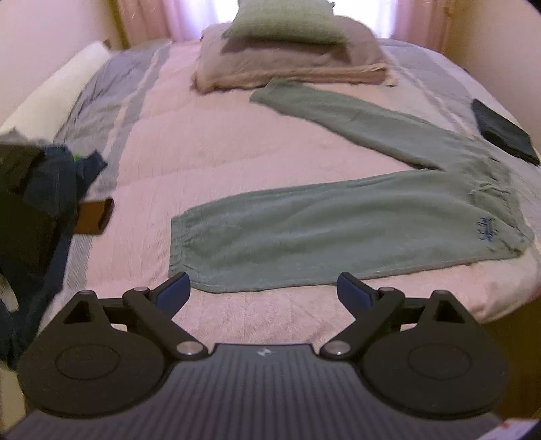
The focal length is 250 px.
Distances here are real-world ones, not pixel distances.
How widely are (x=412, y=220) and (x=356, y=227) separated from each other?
0.122 m

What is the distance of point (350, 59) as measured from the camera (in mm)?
735

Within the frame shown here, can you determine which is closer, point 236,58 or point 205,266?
point 205,266

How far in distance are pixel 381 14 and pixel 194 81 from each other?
5.481 feet

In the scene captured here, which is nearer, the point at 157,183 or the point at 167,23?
the point at 157,183

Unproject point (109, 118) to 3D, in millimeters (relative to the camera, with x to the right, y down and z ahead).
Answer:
(-563, -355, 727)

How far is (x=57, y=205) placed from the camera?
0.434 m

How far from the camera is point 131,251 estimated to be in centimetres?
44.1

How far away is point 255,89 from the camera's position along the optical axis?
76.8 centimetres

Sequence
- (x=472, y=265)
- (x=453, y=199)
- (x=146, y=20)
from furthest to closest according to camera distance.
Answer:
(x=146, y=20) > (x=453, y=199) > (x=472, y=265)

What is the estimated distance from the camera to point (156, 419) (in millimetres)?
35

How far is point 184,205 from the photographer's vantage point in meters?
0.503

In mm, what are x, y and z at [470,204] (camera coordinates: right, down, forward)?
(476, -32, 451)

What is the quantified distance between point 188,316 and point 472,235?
1.917ft

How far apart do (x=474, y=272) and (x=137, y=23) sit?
2.266m

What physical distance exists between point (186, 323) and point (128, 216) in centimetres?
27.5

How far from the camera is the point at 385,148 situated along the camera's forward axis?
0.565 meters

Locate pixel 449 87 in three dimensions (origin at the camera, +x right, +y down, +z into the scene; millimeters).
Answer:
(829, -590, 810)

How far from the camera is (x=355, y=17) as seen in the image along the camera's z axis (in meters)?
1.373

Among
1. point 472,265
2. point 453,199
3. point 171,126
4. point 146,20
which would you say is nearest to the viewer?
point 472,265

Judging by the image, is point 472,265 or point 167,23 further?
point 167,23

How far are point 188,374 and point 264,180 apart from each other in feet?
1.624

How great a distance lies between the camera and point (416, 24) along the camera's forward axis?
1.317 m
